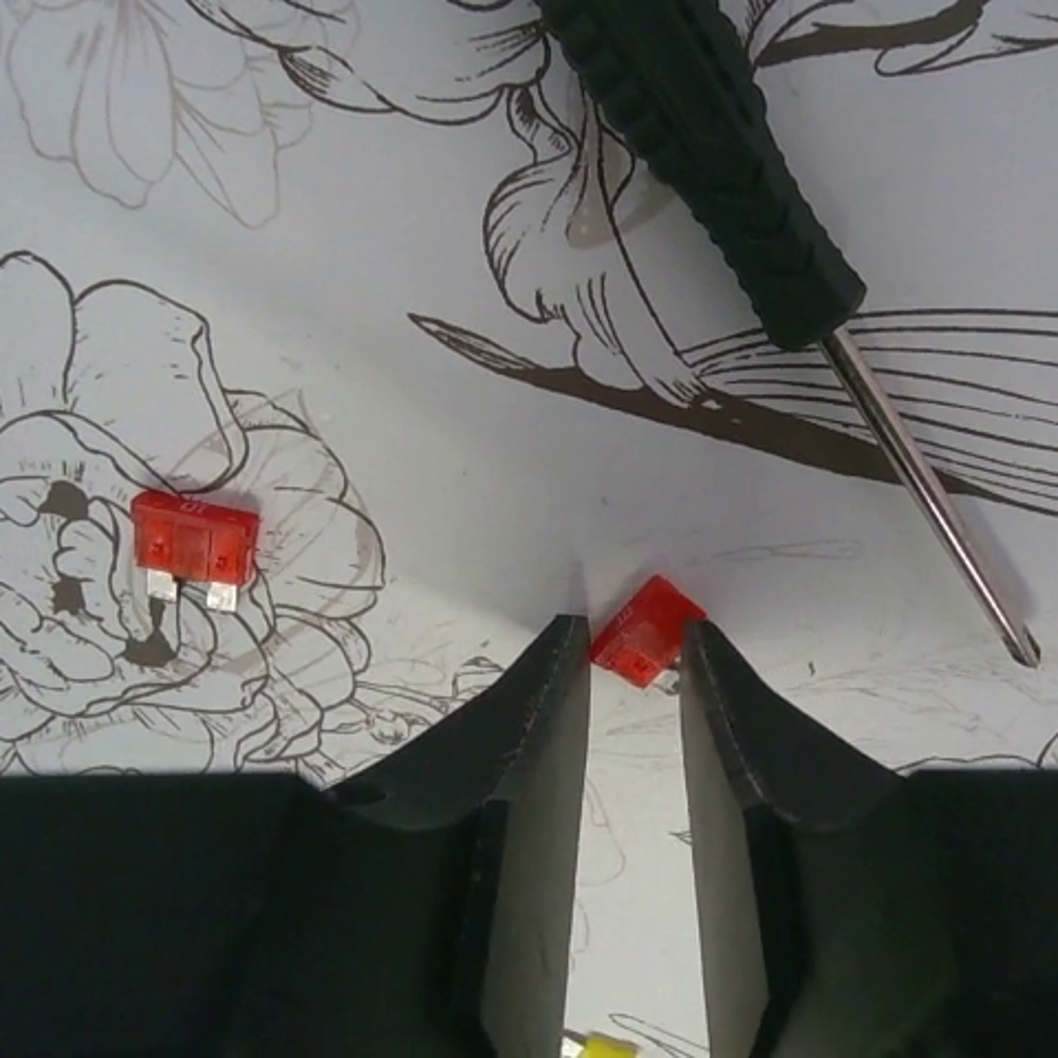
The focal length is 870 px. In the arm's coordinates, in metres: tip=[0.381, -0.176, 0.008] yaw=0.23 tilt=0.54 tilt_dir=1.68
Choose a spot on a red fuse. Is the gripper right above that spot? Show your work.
Red fuse: pixel (186, 538)
Where the gripper would land: (603, 630)
Error right in the picture ~ -0.067 m
Error up in the picture ~ 0.019 m
Picture right, in the arm's axes = (cos(yaw), sin(yaw)) = (cos(0.23), sin(0.23)) = (0.974, 0.228)
Picture up, in the arm's axes = (-sin(yaw), cos(yaw)) = (-0.228, 0.974)
Move = error right * picture right + error up * picture up = -0.067 * (0.974, 0.228) + 0.019 * (-0.228, 0.974) = (-0.070, 0.003) m
Goal = tip + move = (0.381, -0.176) + (-0.070, 0.003) = (0.311, -0.173) m
Length of the move = sqrt((-0.070)**2 + 0.003**2) = 0.070 m
Lined up (within 0.02 m)? 0.070 >= 0.02, so no
